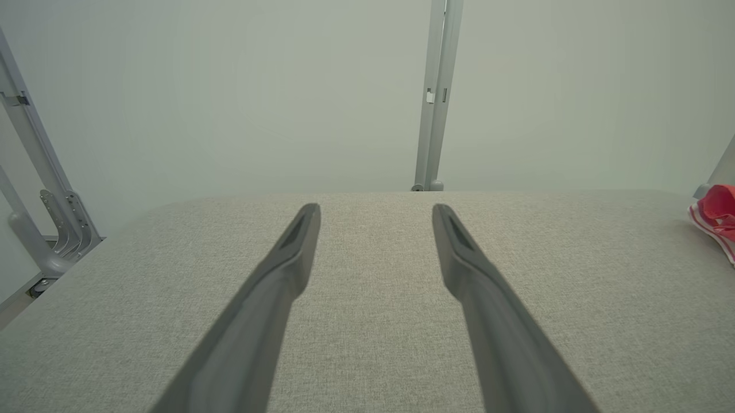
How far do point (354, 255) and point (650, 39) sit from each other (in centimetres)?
93.0

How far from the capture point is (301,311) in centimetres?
26.2

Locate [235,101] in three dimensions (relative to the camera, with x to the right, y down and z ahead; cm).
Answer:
(-31.9, -23.3, 67.4)

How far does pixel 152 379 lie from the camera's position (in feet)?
0.679

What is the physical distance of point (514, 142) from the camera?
780mm

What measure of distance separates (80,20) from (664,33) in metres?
1.379

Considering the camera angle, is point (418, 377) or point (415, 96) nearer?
point (418, 377)

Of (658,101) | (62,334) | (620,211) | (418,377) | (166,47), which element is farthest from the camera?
(658,101)

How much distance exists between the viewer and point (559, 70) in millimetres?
693

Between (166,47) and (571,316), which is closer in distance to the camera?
(571,316)

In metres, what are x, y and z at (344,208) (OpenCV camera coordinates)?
(-0.035, 0.018, 0.432)

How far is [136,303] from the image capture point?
0.271m

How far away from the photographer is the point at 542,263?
320mm

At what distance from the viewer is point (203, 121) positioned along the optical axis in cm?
69.3

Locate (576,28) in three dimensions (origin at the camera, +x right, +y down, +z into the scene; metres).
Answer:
(0.500, -0.404, 0.648)

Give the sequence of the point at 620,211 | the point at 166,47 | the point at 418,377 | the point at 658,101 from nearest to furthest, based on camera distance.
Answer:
1. the point at 418,377
2. the point at 620,211
3. the point at 166,47
4. the point at 658,101

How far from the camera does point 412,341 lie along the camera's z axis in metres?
0.237

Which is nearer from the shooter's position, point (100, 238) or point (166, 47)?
point (166, 47)

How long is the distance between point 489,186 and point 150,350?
0.846m

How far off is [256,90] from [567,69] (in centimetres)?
77.4

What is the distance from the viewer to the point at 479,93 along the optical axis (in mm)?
712

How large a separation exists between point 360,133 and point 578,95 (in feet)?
1.919

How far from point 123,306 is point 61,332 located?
0.052 meters
